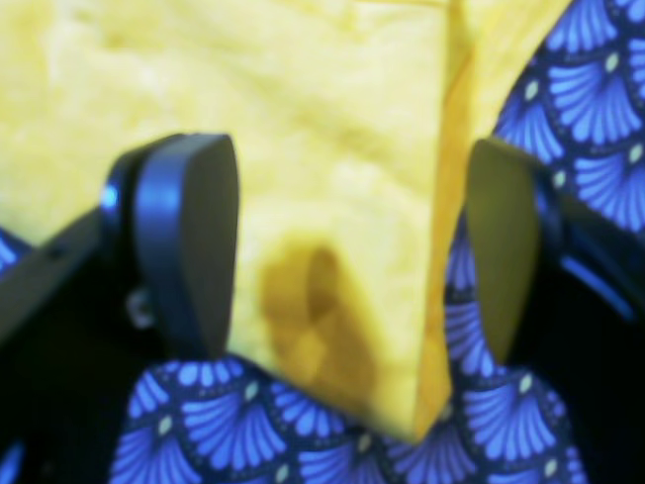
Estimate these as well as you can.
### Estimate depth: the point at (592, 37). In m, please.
0.159 m

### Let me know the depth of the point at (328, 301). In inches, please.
6.3 in

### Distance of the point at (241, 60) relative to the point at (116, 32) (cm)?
3.7 cm

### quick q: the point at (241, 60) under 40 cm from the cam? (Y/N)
Y

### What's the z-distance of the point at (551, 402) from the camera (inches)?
6.8 in

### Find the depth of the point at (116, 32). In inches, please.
6.2 in

